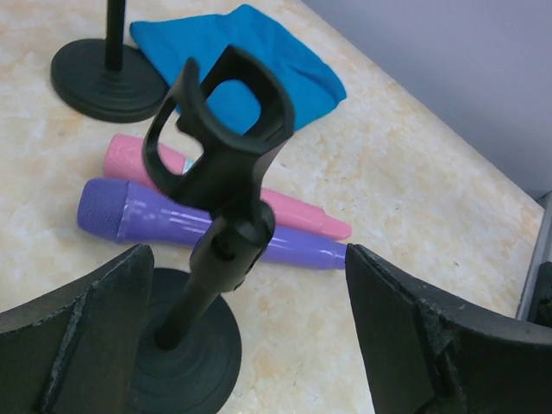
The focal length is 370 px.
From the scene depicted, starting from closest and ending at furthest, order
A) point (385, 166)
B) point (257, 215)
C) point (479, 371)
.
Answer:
1. point (479, 371)
2. point (257, 215)
3. point (385, 166)

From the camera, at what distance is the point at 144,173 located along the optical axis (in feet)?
0.946

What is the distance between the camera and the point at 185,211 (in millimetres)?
282

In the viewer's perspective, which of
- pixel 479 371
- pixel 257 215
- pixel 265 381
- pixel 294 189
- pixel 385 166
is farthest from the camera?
pixel 385 166

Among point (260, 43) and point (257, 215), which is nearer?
point (257, 215)

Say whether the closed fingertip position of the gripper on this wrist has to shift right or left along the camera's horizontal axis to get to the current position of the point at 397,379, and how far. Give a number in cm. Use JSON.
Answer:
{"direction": "right", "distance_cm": 4.3}

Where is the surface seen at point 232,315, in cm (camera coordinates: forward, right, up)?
(28.0, -3.3, -8.2)

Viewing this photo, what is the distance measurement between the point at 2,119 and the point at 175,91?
28.4 cm

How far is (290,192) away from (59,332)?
33.5cm

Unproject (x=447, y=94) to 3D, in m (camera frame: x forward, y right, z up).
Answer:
(0.698, 0.309, 0.205)

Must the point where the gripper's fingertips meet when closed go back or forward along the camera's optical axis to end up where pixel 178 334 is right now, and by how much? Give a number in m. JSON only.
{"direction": "forward", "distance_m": 0.070}

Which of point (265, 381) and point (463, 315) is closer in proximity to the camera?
point (463, 315)

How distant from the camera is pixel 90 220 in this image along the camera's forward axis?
0.819 ft

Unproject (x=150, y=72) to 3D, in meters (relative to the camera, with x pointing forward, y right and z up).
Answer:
(0.384, -0.133, 0.142)

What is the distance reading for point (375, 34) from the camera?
715mm

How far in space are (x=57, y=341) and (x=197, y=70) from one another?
0.078m

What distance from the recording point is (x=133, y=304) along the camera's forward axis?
0.121 m

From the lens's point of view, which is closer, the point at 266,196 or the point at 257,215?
the point at 257,215

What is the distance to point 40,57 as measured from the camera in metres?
0.354

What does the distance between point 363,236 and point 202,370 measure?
0.760 ft

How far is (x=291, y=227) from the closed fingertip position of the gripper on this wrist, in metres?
0.191

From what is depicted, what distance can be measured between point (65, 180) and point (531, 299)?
0.529 meters

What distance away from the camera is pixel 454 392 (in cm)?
7.5

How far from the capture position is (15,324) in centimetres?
6.9

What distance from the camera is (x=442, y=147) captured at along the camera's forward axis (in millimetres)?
609

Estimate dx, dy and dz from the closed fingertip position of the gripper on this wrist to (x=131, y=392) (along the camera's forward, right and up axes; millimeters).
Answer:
(68, -76, -93)

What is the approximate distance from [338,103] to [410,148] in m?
0.131
